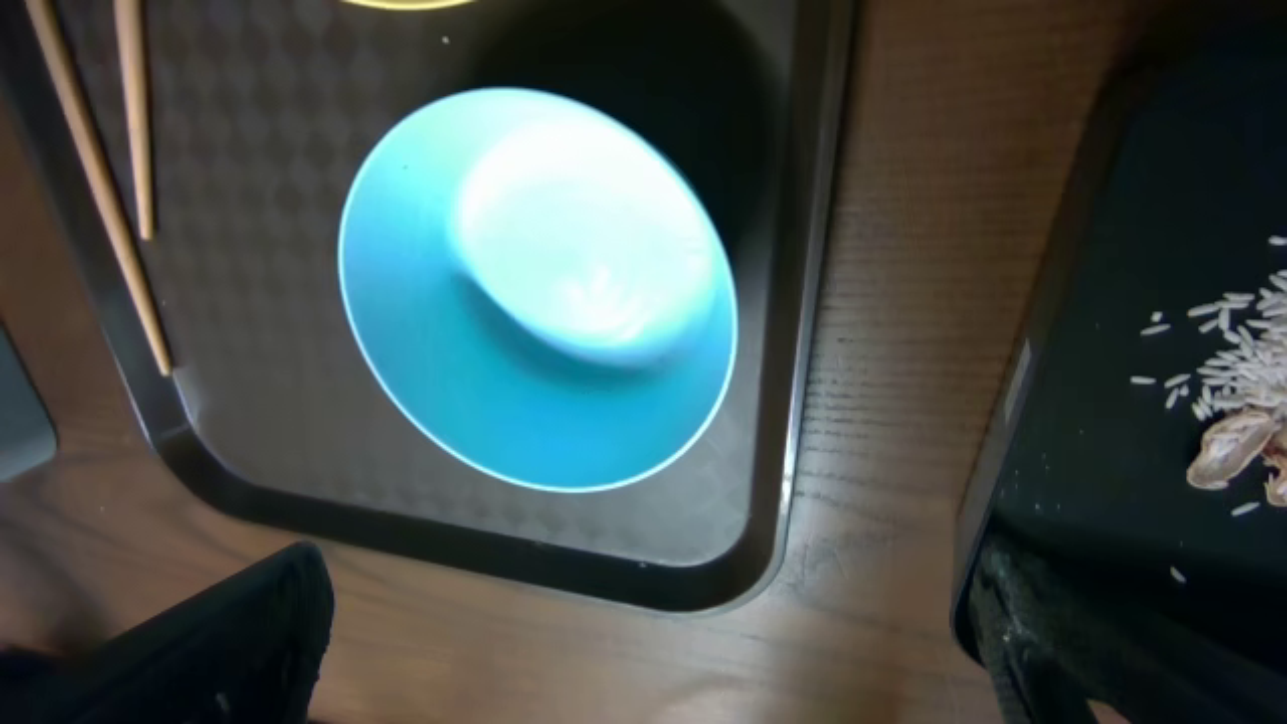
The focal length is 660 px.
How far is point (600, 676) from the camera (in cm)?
32.0
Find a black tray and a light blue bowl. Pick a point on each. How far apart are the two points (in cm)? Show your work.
Black tray: at (288, 79), depth ≈ 22.2 cm
Light blue bowl: at (566, 423), depth ≈ 22.6 cm
Difference across the image ≈ 15.2 cm
Depth difference = 22.6 - 22.2 = 0.4 cm
Straight-line distance = sqrt(difference across the image^2 + depth difference^2) = sqrt(15.2^2 + 0.4^2) = 15.2 cm
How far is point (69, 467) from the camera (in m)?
0.365
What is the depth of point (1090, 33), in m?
0.160
